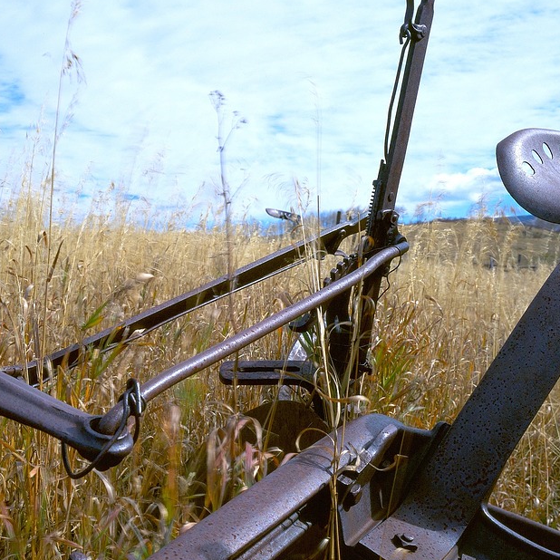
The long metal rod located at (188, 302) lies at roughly 180 cm from the camera.
